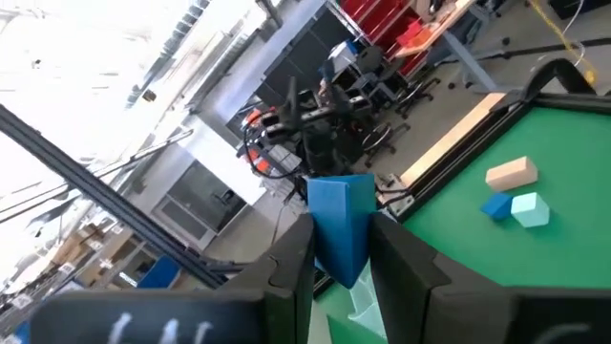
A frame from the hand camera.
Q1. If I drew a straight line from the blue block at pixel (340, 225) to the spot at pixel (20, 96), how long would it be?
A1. 385.4 cm

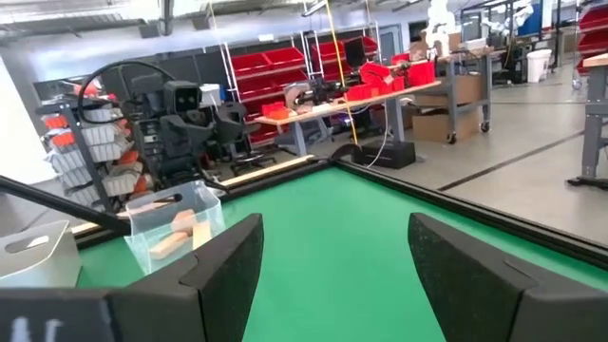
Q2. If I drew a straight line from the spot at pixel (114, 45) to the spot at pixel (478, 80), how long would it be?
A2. 463.1 cm

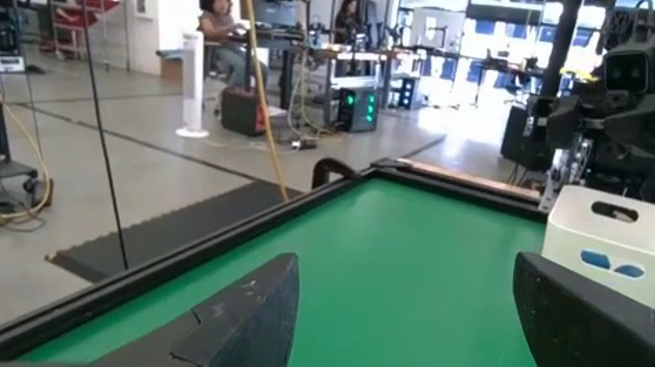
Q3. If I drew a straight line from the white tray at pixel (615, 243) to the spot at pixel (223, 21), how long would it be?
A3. 418.7 cm

